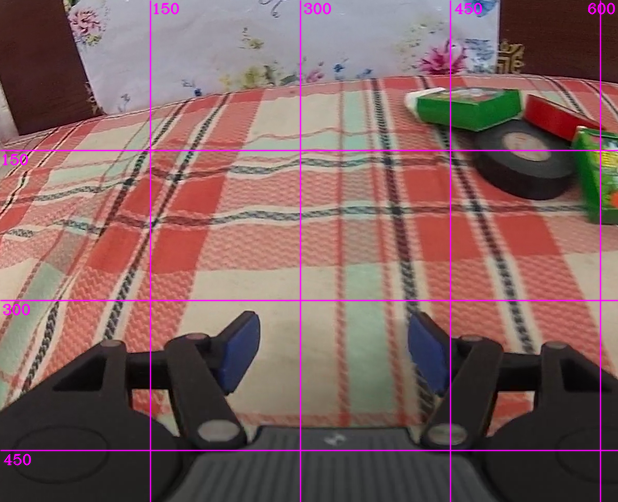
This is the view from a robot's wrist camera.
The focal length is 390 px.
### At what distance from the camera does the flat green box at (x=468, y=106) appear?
approximately 21.9 cm

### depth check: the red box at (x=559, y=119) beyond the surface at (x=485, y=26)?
no

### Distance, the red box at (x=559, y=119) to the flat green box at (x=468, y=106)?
approximately 6.8 cm

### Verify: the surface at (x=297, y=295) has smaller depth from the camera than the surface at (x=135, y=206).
yes

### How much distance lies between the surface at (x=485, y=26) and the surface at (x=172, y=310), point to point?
approximately 37.4 cm

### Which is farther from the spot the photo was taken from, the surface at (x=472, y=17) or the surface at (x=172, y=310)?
the surface at (x=472, y=17)

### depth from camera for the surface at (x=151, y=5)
approximately 30.5 cm

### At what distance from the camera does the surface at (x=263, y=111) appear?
approximately 30.5 cm

